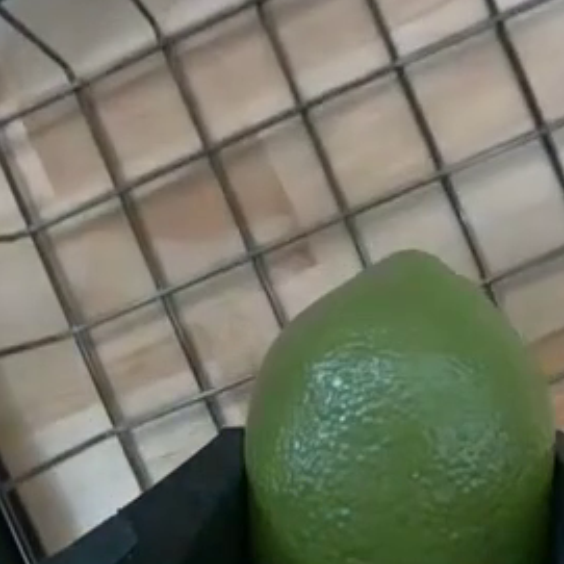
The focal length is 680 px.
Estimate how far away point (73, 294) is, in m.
0.175
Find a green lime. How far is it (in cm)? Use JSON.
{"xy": [398, 454], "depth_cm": 8.7}
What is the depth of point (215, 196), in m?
0.169
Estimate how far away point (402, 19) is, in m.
0.161
